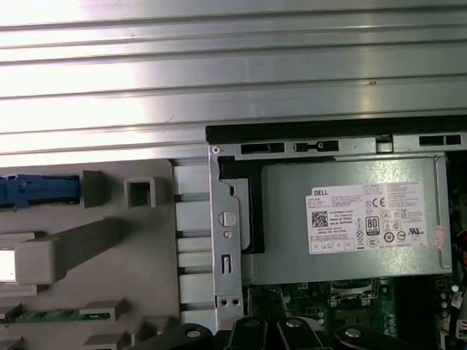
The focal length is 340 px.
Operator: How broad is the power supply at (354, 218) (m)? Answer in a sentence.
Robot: Side to side, the width of the power supply at (354, 218) is about 0.076 meters.
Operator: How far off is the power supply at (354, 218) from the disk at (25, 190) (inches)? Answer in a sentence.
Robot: In the real scene, the disk at (25, 190) and the power supply at (354, 218) are separated by 9.2 inches, point to point.
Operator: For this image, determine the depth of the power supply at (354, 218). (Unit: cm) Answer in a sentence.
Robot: From the lens, the power supply at (354, 218) is about 21.9 centimeters away.
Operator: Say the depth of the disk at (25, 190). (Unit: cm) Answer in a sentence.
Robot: From the lens, the disk at (25, 190) is about 24.8 centimeters away.
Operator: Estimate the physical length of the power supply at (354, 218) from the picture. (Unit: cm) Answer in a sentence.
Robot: Taking its longest dimension, the power supply at (354, 218) measures about 11.9 centimeters.
